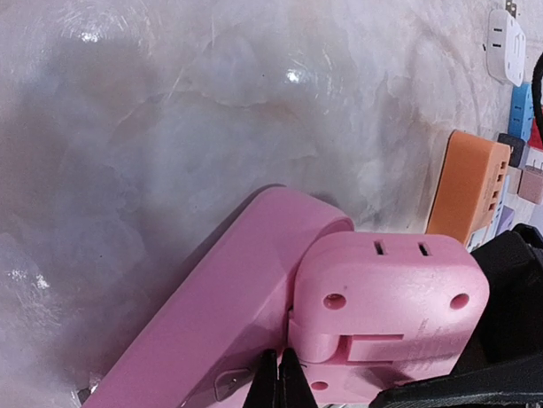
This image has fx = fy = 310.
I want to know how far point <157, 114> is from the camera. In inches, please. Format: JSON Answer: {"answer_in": 3.4}
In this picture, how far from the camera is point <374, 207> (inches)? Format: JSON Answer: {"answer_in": 6.2}
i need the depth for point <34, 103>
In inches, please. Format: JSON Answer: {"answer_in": 2.5}
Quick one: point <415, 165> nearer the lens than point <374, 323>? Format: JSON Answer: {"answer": false}
